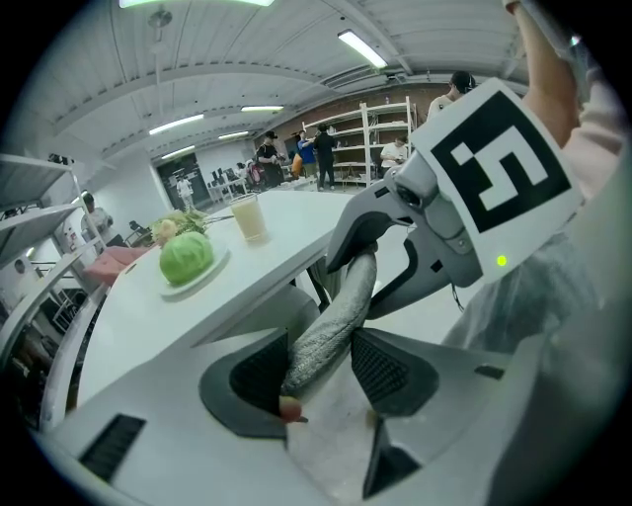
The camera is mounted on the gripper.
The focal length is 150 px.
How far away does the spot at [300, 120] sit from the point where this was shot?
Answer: The spot at [300, 120] sits about 150.0 inches away.
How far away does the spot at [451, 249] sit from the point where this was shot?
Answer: The spot at [451, 249] sits about 3.1 inches away.
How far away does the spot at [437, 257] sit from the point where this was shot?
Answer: The spot at [437, 257] sits about 3.6 inches away.
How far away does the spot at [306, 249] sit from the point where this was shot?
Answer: The spot at [306, 249] sits about 9.1 inches away.
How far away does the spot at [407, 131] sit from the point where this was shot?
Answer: The spot at [407, 131] sits about 94.8 inches away.
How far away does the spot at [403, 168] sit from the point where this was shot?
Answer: The spot at [403, 168] sits about 3.1 inches away.
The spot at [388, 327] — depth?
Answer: It's 32.8 inches away.
